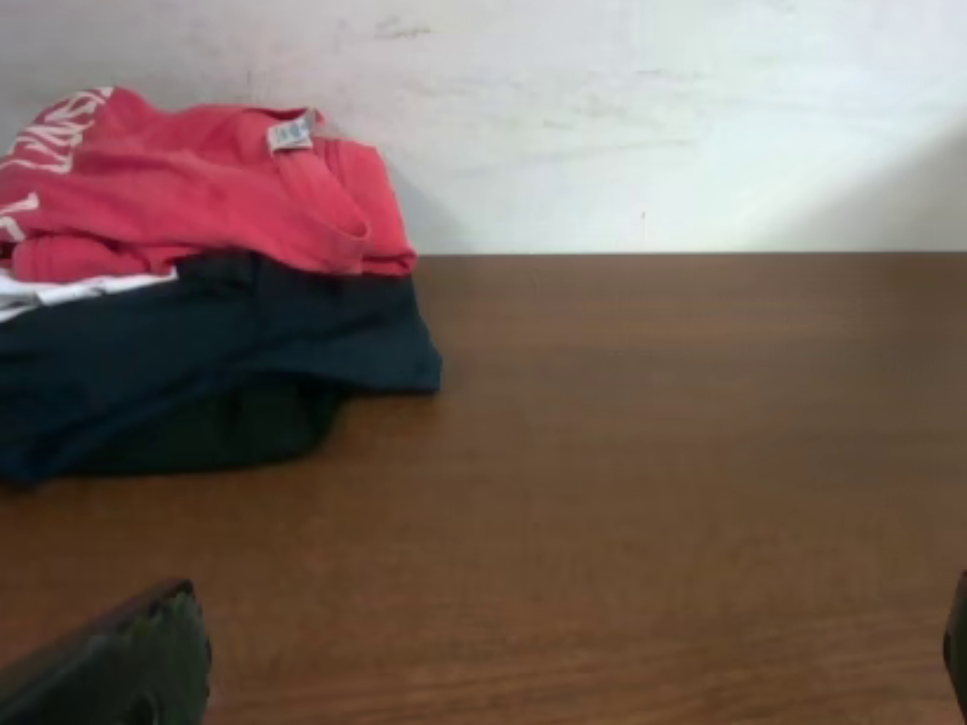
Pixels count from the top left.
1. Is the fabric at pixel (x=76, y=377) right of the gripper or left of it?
Left
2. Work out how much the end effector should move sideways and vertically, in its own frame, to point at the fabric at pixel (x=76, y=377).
23.3 cm left, then 9.5 cm down
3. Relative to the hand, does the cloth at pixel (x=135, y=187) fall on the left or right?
Left
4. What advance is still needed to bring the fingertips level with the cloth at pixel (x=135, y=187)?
~31.7 cm
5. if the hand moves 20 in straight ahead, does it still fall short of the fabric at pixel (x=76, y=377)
No
